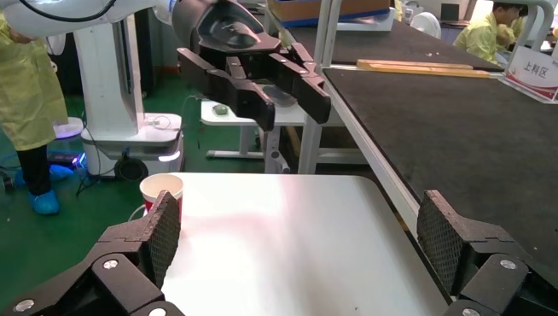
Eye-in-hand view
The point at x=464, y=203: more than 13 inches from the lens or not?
yes
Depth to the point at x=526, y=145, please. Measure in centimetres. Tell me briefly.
From the lens, the point at x=526, y=145 is about 72.8 centimetres away.
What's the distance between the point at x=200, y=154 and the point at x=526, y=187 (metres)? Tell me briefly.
The real-world distance between the point at x=200, y=154 and the point at x=526, y=187 is approximately 2.471 metres.
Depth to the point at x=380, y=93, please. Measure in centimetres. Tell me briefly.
Measured from the camera, the point at x=380, y=93 is 96.7 centimetres away.
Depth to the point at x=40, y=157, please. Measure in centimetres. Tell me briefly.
From where the picture was taken, the point at x=40, y=157 is about 201.1 centimetres away.
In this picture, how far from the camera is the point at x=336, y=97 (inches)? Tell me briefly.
Along the camera's viewing axis, the point at x=336, y=97 is 38.1 inches out.
